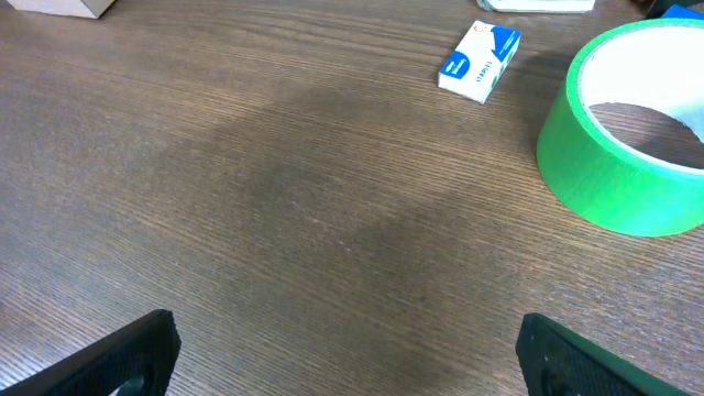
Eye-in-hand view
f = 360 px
1. Estimate the sideways and vertical offset of the tape roll from the gripper's line of sight. Answer in a sentence.
Pointing the fingers straight at the tape roll calls for a shift of 120mm to the right and 11mm up.
2. How far to go forward till I'm level with the tape roll? Answer in a sentence.
Depth-wise, along the approach, the tape roll lies in front of the fingers by 65mm.
